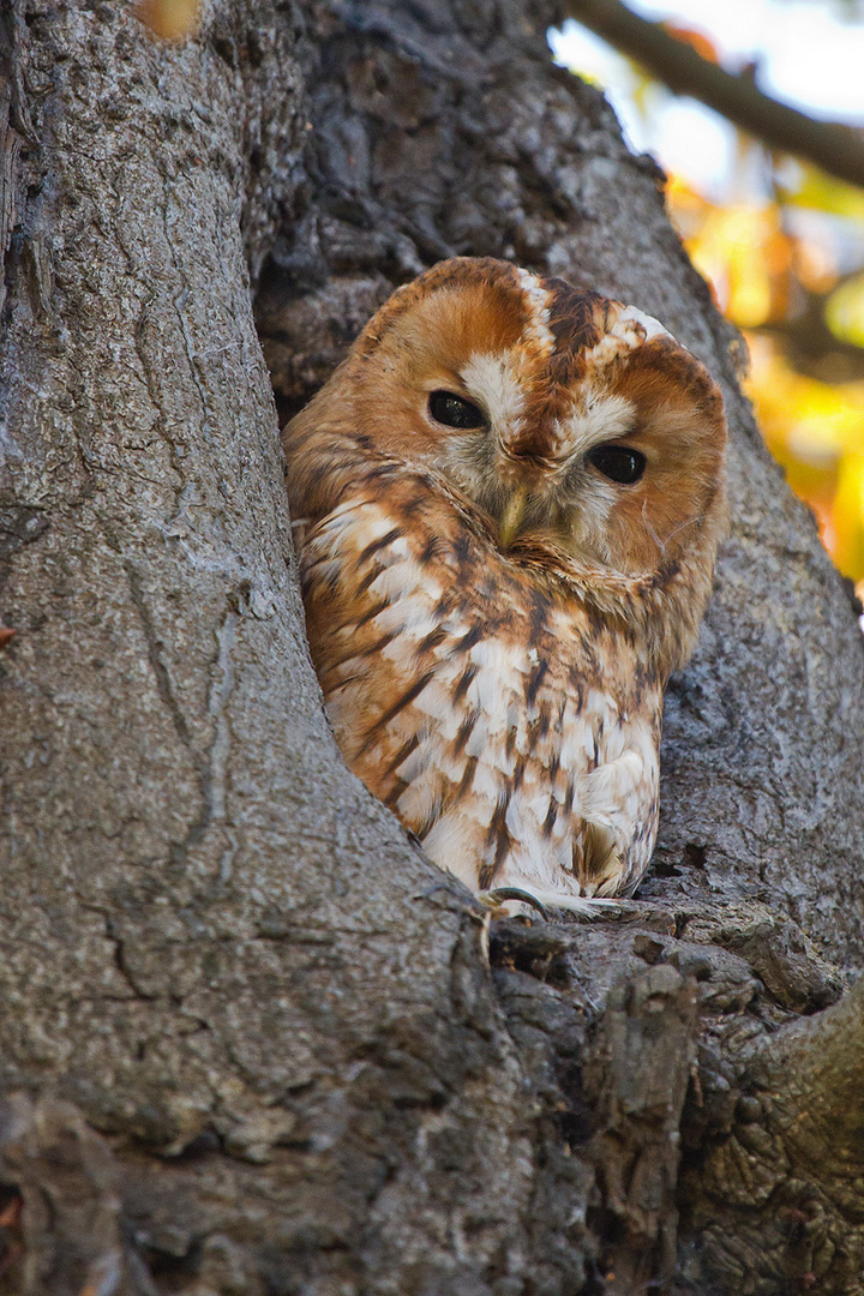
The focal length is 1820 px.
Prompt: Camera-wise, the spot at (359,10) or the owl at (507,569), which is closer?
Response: owl at (507,569)

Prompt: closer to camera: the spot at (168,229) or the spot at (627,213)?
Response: spot at (168,229)

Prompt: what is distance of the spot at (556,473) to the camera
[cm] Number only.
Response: 75.6

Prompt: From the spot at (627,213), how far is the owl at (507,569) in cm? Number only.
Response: 29.7

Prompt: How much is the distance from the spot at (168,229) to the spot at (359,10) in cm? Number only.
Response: 32.1

